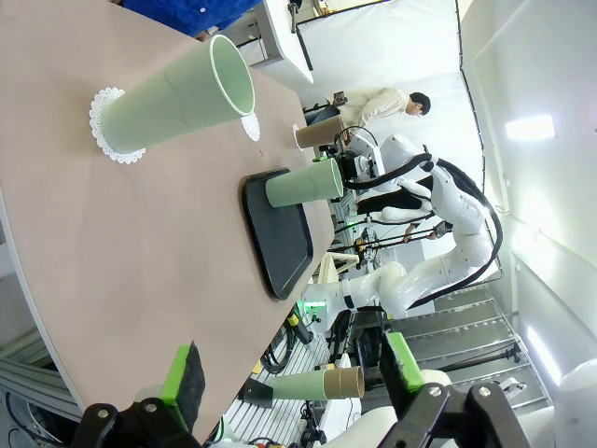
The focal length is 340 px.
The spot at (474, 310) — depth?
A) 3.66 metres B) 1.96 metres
A
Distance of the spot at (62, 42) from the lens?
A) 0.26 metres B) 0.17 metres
A
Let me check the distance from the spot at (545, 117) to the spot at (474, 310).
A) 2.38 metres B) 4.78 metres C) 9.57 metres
A
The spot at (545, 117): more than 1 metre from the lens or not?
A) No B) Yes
B
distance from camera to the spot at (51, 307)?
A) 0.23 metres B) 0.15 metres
A
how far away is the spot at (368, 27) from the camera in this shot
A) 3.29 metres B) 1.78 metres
A
